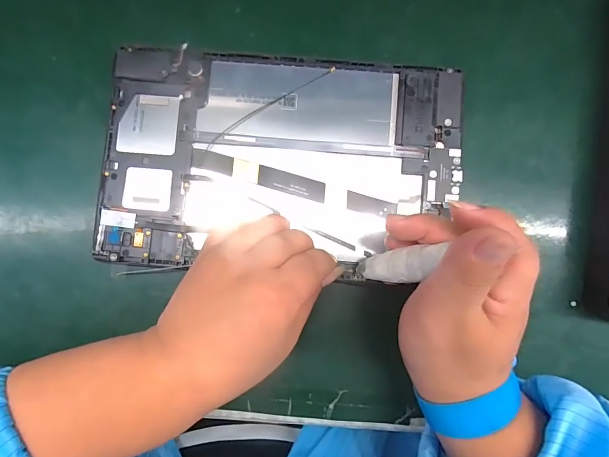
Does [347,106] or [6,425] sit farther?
[347,106]

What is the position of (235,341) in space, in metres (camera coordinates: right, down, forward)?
(-0.034, 0.056, 0.173)

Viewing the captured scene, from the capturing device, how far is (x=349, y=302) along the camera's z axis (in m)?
0.249

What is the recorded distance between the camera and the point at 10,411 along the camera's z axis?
15.5cm

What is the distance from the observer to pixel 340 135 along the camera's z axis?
0.246 meters

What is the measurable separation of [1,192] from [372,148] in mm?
269

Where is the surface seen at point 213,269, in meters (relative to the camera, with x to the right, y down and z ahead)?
(-0.051, 0.022, 0.192)

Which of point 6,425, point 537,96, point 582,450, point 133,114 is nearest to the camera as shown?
point 6,425

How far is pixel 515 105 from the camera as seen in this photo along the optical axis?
0.893 ft

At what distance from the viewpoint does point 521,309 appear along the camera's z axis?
17.4 centimetres

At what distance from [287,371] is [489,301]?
5.49 inches

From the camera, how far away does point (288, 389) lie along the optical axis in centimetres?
24.5

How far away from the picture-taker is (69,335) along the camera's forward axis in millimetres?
239

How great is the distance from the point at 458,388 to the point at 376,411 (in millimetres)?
82

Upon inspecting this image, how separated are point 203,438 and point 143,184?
188 mm

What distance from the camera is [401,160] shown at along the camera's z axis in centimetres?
24.6

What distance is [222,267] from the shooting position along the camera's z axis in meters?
0.192

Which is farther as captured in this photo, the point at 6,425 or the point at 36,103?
the point at 36,103

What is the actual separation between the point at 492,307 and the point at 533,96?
0.186 meters

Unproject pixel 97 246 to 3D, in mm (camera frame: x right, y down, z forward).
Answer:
(-140, 12, 228)

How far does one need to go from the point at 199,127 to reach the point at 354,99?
0.358 ft

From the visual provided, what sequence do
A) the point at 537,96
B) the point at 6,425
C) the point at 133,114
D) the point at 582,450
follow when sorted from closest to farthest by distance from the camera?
the point at 6,425 → the point at 582,450 → the point at 133,114 → the point at 537,96

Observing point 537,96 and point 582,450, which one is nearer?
point 582,450
